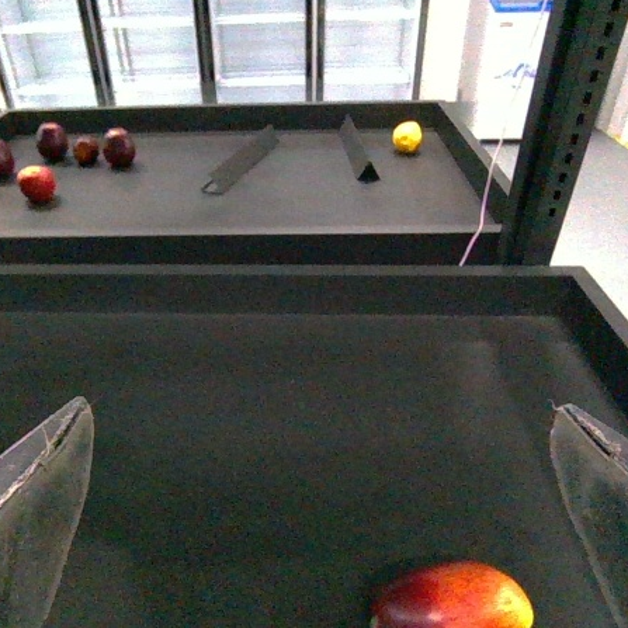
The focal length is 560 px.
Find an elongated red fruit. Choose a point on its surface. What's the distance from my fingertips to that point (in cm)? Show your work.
Where the fingertips would meet: at (319, 423), depth ≈ 10.0 cm
Elongated red fruit: at (454, 602), depth ≈ 40.4 cm
Ahead = object depth - fingertip depth = 40.4 - 10.0 = 30.4 cm
Right of the fingertips ≈ 12.2 cm
Down from the fingertips ≈ 19.9 cm
Straight-line distance = √(ahead² + right² + down²) = √(30.4² + 12.2² + 19.9²) = 38.3 cm
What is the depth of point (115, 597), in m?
0.465
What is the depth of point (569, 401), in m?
0.656
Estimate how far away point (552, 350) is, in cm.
73.7
